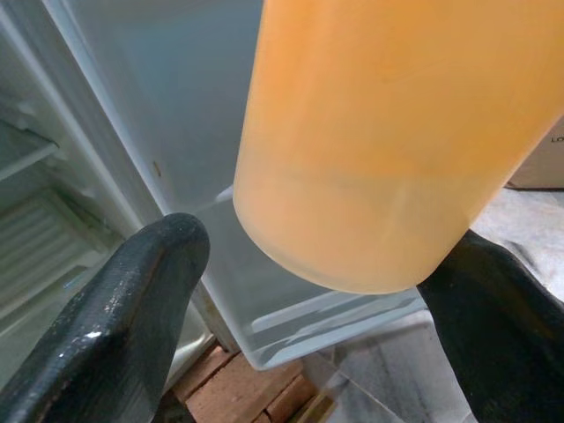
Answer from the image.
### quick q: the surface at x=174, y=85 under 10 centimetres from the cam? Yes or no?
no

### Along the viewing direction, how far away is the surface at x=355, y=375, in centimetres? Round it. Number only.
84

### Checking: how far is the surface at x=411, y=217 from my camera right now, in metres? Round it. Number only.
0.07

